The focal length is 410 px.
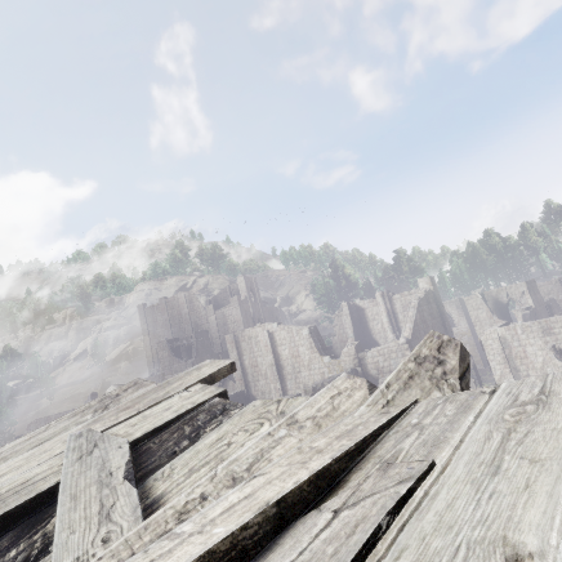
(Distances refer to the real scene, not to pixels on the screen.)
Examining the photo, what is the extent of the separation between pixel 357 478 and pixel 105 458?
8.05ft

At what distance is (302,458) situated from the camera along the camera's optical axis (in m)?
2.72

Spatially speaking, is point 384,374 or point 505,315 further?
point 505,315

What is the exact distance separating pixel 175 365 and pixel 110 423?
62.1 meters

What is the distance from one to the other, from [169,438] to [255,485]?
1.90 m

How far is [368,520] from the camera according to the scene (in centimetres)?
178

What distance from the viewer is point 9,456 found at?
4.52 metres

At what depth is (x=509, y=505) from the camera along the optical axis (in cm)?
157

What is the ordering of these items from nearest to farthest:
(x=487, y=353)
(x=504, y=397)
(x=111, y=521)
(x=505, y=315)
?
1. (x=504, y=397)
2. (x=111, y=521)
3. (x=487, y=353)
4. (x=505, y=315)

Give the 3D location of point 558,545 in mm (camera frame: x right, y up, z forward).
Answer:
(782, -741, 1295)

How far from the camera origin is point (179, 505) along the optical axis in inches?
116

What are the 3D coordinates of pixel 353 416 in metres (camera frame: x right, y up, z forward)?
(0.56, -1.05, 3.41)

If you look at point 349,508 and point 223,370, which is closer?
point 349,508

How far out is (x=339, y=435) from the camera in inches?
118

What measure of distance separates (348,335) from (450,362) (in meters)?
43.8

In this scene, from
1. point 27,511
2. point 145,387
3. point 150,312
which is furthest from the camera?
point 150,312

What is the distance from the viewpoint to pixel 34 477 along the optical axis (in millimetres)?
3784

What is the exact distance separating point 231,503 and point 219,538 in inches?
19.2

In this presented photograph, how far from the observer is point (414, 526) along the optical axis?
66.4 inches

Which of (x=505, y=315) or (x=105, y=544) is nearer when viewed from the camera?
(x=105, y=544)

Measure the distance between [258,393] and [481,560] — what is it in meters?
44.9

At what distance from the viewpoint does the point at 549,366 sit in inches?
1198

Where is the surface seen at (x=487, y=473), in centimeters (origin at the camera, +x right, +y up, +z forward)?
(85, -79, 184)
